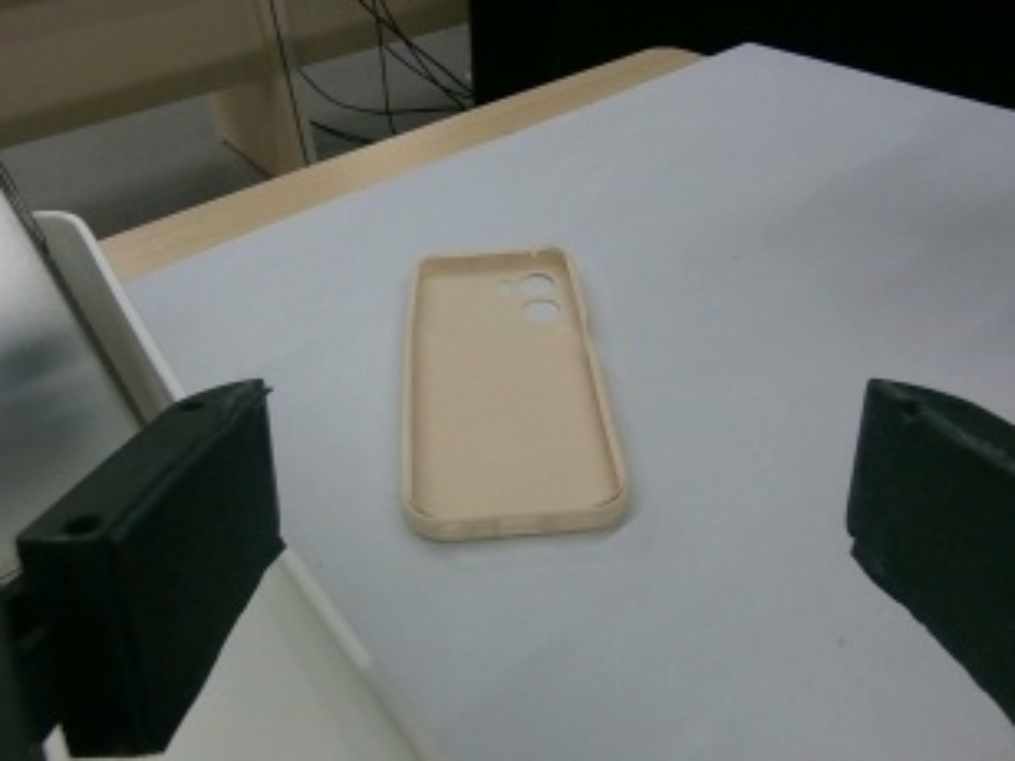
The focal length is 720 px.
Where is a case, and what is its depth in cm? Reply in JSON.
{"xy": [509, 396], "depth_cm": 30.1}
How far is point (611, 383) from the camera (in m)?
0.309
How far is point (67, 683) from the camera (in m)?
0.065
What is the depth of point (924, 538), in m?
0.084
